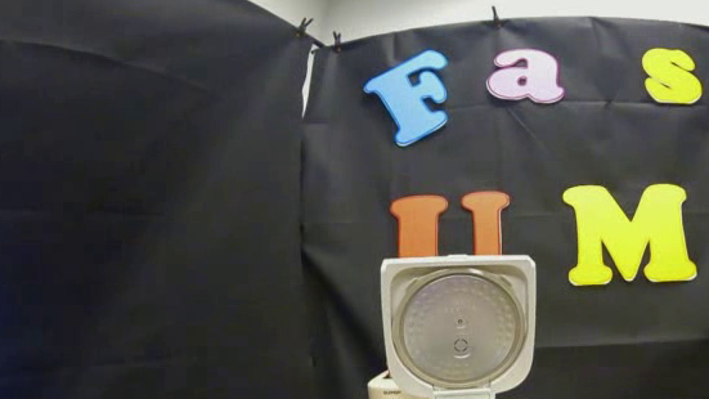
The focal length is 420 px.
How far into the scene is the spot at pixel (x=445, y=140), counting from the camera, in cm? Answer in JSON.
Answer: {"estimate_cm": 111.9}
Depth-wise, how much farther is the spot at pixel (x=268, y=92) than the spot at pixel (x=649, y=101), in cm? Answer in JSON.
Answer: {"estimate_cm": 27.7}
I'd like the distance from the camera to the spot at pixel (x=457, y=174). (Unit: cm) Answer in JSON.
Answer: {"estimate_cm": 107.2}
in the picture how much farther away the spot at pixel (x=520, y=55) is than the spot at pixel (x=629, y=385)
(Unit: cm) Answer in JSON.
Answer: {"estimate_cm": 43.3}
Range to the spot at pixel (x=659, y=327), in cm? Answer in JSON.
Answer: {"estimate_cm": 70.7}
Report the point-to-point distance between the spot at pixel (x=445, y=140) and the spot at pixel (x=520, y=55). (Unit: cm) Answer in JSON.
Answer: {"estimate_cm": 39.6}
